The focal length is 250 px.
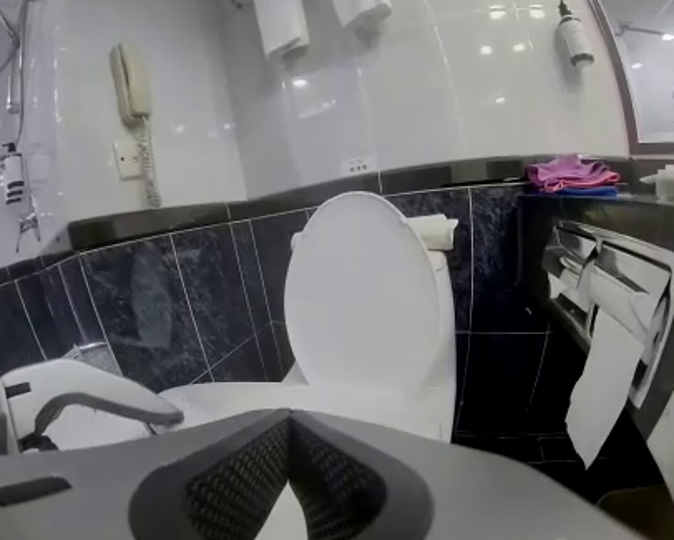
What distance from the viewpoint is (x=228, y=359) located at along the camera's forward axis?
2.323 ft

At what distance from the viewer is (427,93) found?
0.571m

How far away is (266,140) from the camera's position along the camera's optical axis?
2.440 ft

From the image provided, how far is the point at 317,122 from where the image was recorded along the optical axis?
67.9 cm

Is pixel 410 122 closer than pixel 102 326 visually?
No

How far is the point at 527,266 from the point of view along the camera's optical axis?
599mm

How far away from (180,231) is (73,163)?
11.75 inches

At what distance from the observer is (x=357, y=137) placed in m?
0.659

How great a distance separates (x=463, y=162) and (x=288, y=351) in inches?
34.30

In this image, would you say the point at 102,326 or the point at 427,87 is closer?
the point at 102,326

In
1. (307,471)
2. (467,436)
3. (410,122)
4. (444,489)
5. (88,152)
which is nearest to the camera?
(444,489)

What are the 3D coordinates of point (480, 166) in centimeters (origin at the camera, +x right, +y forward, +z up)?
(36.1, 58.2, 25.4)

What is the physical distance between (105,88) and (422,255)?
780 millimetres

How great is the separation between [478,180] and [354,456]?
693 millimetres

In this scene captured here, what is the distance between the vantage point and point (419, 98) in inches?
22.89

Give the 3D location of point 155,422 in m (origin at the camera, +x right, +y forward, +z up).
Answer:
(-0.114, 0.119, -0.100)

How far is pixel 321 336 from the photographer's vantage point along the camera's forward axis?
56.6 cm

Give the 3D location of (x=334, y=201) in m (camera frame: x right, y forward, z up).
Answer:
(-0.003, 0.545, 0.149)

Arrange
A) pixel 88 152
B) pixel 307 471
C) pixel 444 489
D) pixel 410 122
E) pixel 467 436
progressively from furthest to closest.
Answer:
pixel 467 436, pixel 410 122, pixel 88 152, pixel 307 471, pixel 444 489

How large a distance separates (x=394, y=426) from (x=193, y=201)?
72.4 centimetres

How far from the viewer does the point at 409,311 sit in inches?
19.61

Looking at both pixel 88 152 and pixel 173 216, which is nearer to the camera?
pixel 88 152

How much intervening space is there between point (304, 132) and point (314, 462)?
2.594 ft
